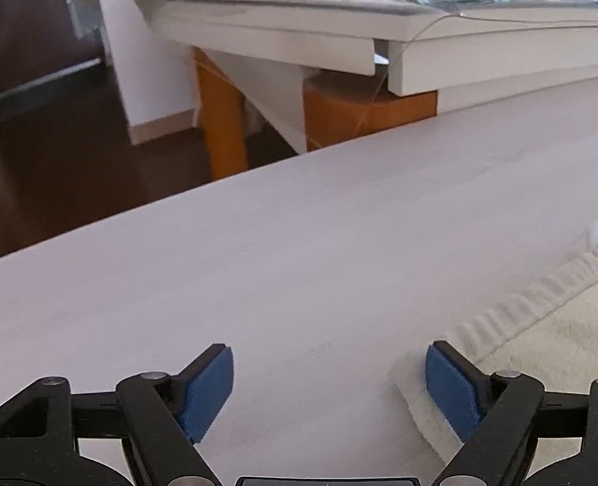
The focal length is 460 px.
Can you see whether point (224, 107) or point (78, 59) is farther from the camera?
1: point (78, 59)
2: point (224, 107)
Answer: 1
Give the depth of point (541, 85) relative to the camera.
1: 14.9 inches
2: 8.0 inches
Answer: 1
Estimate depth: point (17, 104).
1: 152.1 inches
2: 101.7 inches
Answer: 2
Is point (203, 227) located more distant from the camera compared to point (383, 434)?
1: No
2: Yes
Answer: 2
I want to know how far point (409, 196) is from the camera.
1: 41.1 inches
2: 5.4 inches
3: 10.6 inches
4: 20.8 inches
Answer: 3
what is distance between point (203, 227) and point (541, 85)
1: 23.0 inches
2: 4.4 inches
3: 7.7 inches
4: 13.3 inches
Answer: 4
